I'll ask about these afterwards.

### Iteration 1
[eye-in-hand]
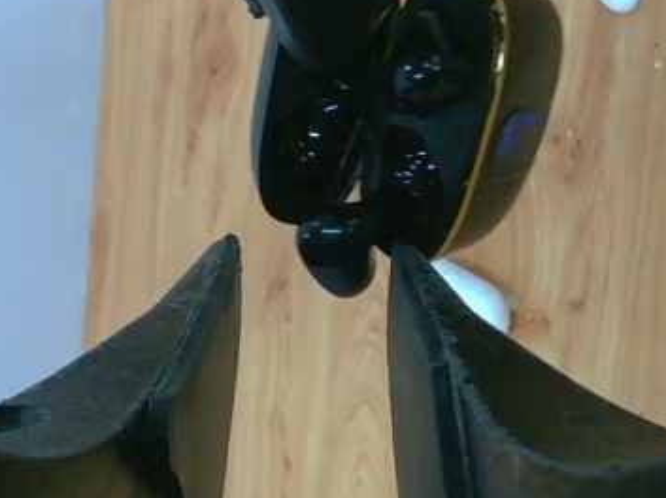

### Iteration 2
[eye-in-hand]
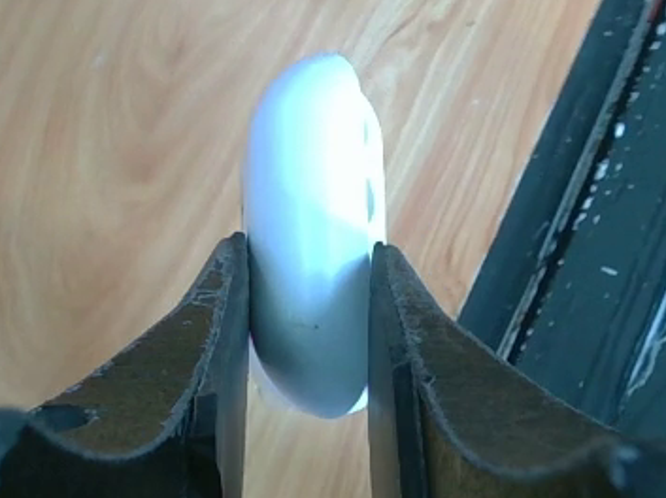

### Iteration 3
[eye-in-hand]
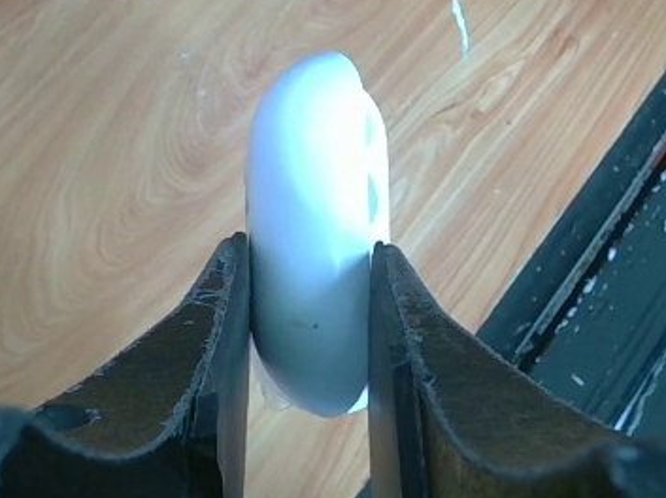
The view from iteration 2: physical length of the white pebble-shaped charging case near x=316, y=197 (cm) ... 6.3
